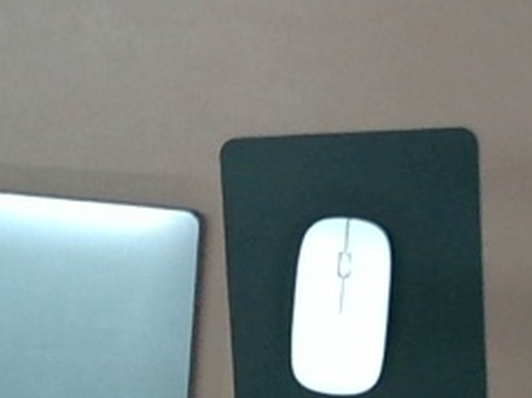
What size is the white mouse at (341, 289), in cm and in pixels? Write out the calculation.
Actual span ≈ 11.3 cm
Edge pixels: (334, 395), (347, 218)
Apparent span = sqrt((347 - 334)^2 + (395 - 218)^2) = 177 px
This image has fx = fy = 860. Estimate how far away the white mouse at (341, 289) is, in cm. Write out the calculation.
Depth = focal length * actual span / apparent span = 860 * 11.3 / 177 = 54.9 cm
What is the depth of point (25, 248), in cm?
54.6
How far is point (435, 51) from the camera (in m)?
0.540
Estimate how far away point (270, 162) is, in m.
0.547
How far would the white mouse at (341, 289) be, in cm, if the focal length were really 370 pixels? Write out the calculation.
Depth = focal length * actual span / apparent span = 370 * 11.3 / 177 = 23.6 cm
